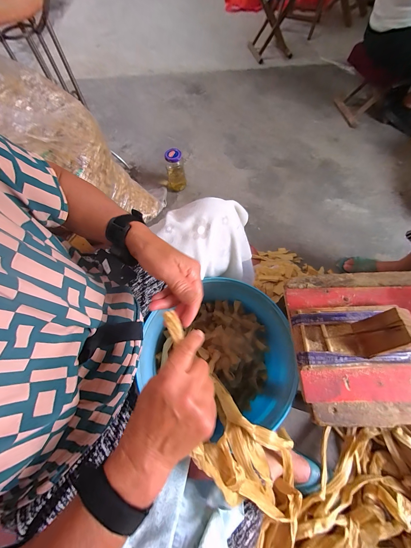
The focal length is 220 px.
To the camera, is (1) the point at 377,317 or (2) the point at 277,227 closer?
(1) the point at 377,317

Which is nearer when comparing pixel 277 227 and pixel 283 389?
pixel 283 389

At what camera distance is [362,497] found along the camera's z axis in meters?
0.555

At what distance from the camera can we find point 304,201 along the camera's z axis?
1.018m

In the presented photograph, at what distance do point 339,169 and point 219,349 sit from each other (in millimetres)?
1123

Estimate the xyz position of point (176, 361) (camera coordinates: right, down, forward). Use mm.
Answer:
(-30, 91, 231)

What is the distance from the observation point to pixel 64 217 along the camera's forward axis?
0.331 meters

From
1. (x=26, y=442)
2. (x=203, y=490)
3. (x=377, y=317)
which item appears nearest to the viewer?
(x=26, y=442)

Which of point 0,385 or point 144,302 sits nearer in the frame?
point 0,385

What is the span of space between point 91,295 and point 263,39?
8.485ft

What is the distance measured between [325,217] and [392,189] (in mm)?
407

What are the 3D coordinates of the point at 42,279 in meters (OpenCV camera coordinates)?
(-0.186, 0.006, 0.252)

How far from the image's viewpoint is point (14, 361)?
0.755 feet

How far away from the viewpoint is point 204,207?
428mm

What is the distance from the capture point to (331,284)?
389 mm

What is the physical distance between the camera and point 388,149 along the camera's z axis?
46.38 inches

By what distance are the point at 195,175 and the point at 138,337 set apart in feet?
3.285

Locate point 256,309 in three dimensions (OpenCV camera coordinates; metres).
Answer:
(0.120, 0.083, 0.522)

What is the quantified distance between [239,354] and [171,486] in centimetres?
25.0

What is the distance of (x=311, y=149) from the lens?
1.155m

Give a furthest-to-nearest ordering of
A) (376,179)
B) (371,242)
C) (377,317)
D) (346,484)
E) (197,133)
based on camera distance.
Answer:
(197,133) → (376,179) → (371,242) → (346,484) → (377,317)

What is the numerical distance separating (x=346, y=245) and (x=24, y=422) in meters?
1.055

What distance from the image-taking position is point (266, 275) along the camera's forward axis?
794 millimetres
